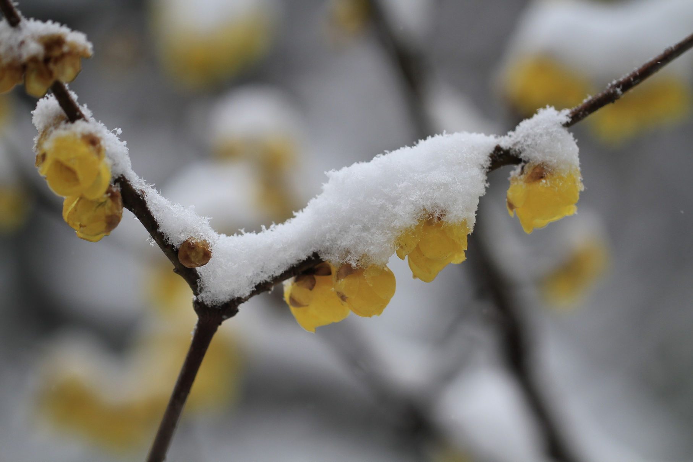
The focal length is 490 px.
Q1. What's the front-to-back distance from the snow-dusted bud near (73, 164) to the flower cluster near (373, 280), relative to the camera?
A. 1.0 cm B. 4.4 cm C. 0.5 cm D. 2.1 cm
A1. D. 2.1 cm

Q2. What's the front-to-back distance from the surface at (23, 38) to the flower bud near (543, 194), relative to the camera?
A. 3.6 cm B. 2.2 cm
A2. B. 2.2 cm

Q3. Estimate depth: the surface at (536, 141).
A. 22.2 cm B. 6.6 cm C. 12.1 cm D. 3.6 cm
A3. C. 12.1 cm

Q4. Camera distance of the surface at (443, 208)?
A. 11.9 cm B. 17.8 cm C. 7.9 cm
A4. A. 11.9 cm

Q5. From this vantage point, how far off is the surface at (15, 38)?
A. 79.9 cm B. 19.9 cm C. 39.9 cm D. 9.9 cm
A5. D. 9.9 cm

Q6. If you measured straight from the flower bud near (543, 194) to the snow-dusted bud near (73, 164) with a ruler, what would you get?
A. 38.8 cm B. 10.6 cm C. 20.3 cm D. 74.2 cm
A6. B. 10.6 cm

